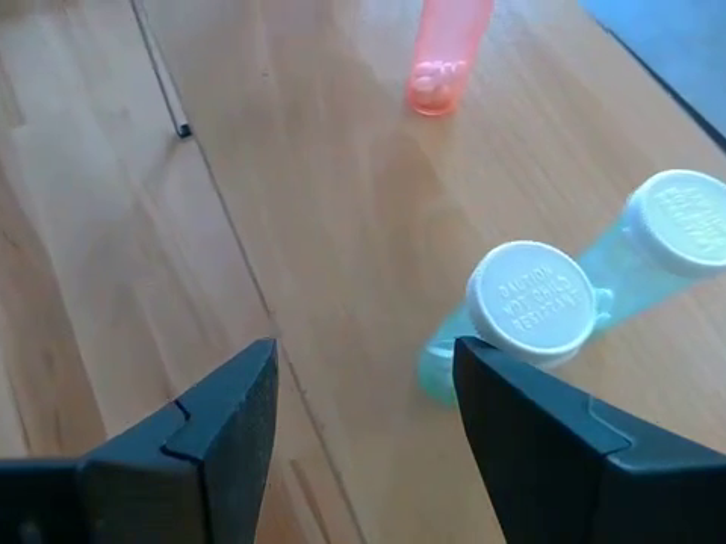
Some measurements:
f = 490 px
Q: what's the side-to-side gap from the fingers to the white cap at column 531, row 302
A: 3.3 cm to the right
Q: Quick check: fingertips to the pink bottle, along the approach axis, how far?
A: 9.1 cm
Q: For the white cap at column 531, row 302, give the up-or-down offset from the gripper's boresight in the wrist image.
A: 1.3 cm up
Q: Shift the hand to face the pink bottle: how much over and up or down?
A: 3.3 cm to the right, 7.6 cm up
